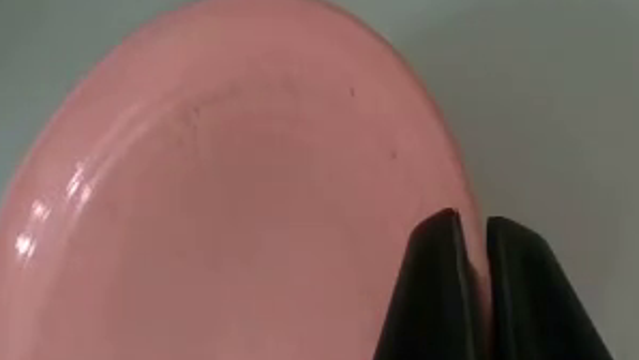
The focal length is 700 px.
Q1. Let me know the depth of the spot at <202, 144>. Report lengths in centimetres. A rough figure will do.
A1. Its depth is about 18 centimetres.

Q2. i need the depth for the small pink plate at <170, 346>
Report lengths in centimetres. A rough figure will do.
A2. Close to 18 centimetres.

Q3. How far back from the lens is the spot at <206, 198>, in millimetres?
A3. Approximately 182 millimetres.

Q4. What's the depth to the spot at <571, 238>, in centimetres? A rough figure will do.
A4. 21 centimetres from the camera.

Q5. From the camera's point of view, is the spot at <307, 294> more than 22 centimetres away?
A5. no

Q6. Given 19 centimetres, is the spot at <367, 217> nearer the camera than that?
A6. yes

